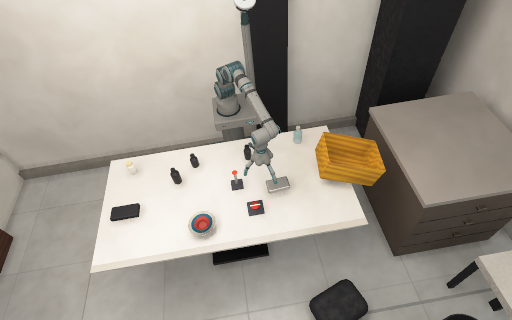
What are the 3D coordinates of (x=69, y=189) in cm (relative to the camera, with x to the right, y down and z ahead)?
(-180.3, 28.5, 304.1)

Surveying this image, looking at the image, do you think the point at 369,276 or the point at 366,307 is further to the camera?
the point at 369,276

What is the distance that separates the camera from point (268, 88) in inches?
105.19

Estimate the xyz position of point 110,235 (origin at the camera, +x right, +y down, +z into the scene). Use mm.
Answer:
(-856, 444, 1850)

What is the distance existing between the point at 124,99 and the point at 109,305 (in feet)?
5.34

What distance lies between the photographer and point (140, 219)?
6.241ft

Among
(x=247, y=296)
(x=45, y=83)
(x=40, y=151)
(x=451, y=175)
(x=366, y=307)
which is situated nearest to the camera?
(x=451, y=175)

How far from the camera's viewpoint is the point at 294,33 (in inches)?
96.11

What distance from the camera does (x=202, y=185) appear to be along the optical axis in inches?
79.77

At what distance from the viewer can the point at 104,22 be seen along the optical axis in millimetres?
2165

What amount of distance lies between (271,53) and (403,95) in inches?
46.87

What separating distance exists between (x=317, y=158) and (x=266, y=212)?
0.48m

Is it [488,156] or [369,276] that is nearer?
[488,156]

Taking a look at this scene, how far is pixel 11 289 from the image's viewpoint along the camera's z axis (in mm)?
2461

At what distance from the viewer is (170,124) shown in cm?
295.8

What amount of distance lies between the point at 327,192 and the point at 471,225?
42.66 inches

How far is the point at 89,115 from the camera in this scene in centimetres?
274.0

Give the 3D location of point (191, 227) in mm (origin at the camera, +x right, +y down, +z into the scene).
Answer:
(-370, 388, 1806)

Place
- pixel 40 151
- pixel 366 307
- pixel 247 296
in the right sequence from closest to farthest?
pixel 366 307
pixel 247 296
pixel 40 151

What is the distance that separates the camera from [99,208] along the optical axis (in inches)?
113.22

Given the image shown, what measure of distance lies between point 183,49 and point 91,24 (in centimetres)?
63.1

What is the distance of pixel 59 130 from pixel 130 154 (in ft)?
2.08

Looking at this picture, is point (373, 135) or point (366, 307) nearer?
point (366, 307)
